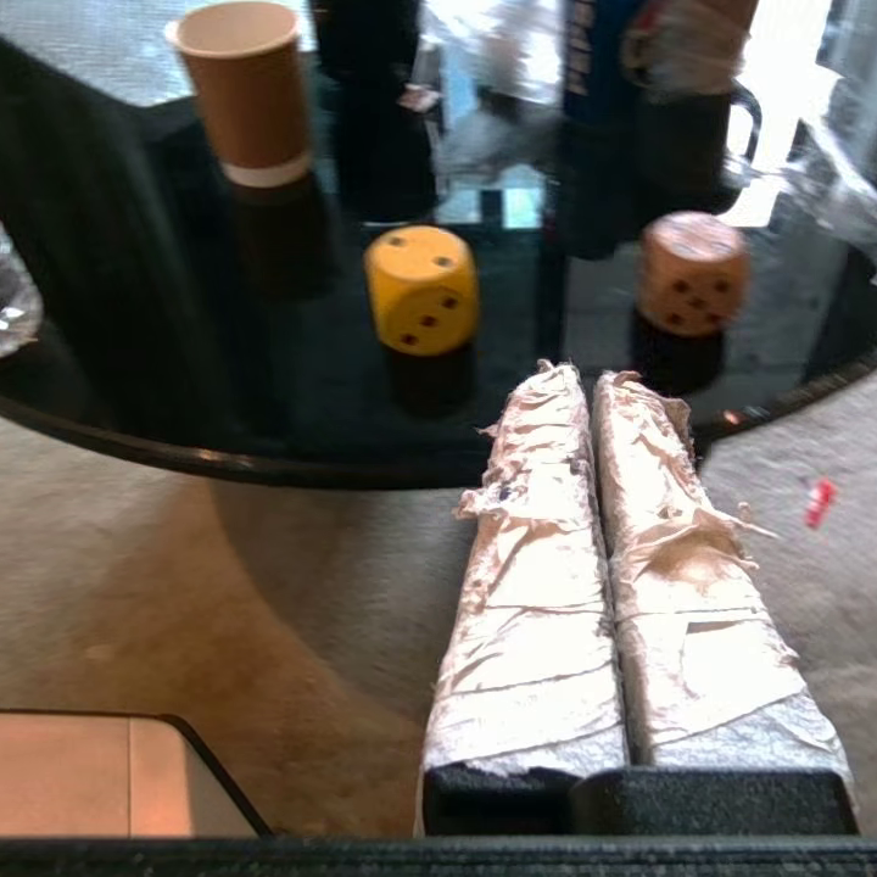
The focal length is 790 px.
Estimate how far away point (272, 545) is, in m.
0.845
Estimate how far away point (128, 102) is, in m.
0.588
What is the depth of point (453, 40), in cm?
59.8
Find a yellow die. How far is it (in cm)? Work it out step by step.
Position in the image: (422, 275)
Edge pixels: (413, 227), (433, 354)
Apparent size = √((433 - 413)² + (354 - 227)²) = 129 px
Real size ≈ 6.7 cm
Depth = focal length · real size / apparent size = 790 · 6.7 / 129 = 41.0 cm
